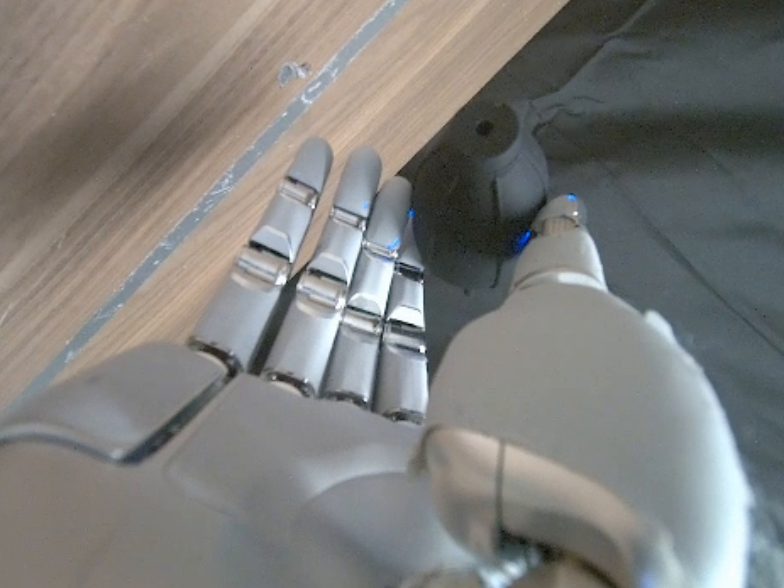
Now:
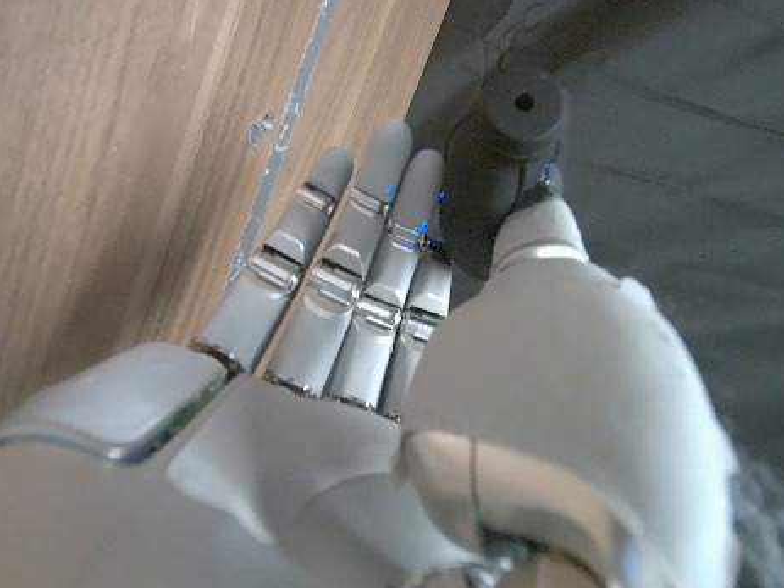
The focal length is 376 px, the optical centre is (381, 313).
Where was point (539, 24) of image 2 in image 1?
[582, 114]
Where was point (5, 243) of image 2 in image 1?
[4, 49]
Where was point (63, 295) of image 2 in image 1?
[41, 125]
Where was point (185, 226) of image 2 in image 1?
[186, 122]
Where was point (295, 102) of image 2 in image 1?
[335, 66]
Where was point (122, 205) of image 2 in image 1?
[132, 73]
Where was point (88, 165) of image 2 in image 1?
[114, 21]
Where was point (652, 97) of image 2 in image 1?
[647, 226]
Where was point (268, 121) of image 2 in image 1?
[303, 70]
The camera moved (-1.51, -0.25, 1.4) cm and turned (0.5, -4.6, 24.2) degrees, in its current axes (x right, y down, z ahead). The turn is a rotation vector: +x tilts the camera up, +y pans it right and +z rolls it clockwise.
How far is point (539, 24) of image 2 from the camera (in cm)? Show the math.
In image 1: (582, 114)
Lens distortion: small, but non-square pixels can throw off triangulation
Estimated depth ≈ 47.2 cm
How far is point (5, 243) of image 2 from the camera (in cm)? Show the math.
In image 1: (4, 49)
Lens distortion: small, but non-square pixels can throw off triangulation
Estimated depth ≈ 13.0 cm
